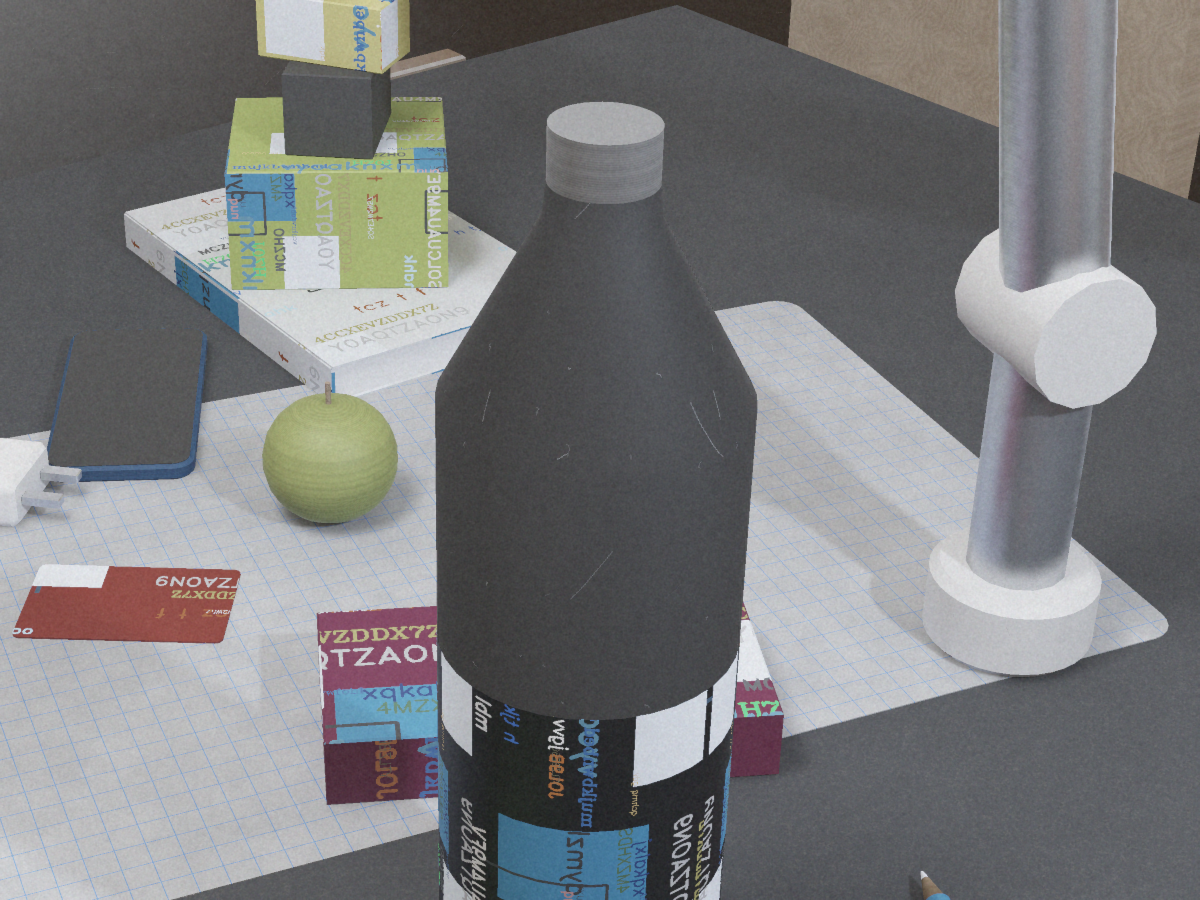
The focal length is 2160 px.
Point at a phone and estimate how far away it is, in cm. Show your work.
Position in the image: (130, 404)
Edge pixels: (58, 396), (200, 411)
Size in pixels = sqrt((200 - 58)^2 + (411 - 396)^2) = 143 px
Actual size ≈ 7.1 cm
Depth = focal length * actual size / size in pixels = 2160 * 7.1 / 143 = 107.2 cm
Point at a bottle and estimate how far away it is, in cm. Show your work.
Position in the image: (591, 547)
Edge pixels: (436, 501), (750, 501)
Size in pixels = 750 - 436 = 314 px
Actual size ≈ 8.5 cm
Depth = focal length * actual size / size in pixels = 2160 * 8.5 / 314 = 58.5 cm
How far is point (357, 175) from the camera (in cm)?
109.0
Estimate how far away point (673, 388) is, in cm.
55.6
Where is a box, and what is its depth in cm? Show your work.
Position in the image: (334, 110)
Edge pixels: (332, 157), (337, 68)
Size in pixels = sqrt((337 - 332)^2 + (157 - 68)^2) = 89 px
Actual size ≈ 4.6 cm
Depth = focal length * actual size / size in pixels = 2160 * 4.6 / 89 = 111.6 cm
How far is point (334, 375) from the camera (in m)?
1.050
